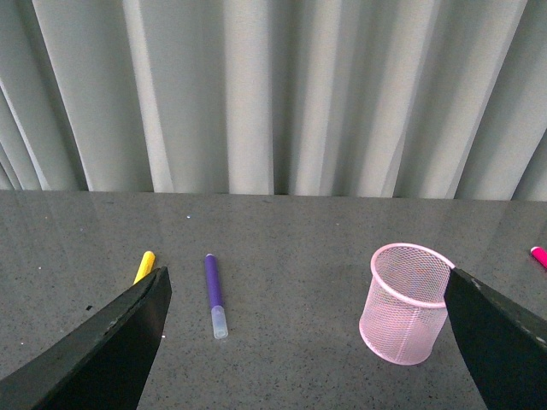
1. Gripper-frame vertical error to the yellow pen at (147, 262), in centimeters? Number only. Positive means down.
22.4
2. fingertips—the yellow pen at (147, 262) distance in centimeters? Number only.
40.7
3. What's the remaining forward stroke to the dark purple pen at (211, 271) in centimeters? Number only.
27.4
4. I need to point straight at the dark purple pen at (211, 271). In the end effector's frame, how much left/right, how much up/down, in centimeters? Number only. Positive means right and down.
-9.0, 22.7
